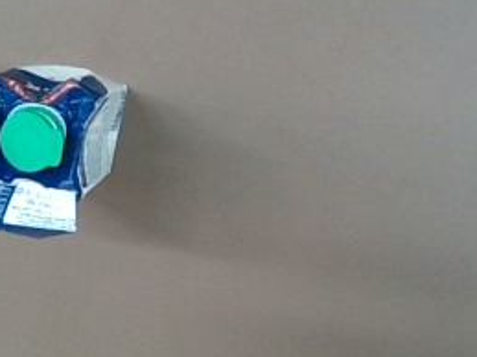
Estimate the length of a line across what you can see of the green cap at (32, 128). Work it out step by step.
True size ≈ 3.5 cm
Edge pixels: (32, 103), (32, 172)
Size in pixels = 172 - 103 = 69 px
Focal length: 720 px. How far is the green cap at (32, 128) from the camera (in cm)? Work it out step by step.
Distance from the camera = focal length × true size / size in pixels = 720 × 3.5 / 69 = 36.5 cm
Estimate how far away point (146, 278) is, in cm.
57.4
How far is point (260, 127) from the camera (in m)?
0.555
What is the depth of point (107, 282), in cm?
57.4
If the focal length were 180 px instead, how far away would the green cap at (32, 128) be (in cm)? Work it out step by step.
Distance from the camera = focal length × true size / size in pixels = 180 × 3.5 / 69 = 9.1 cm
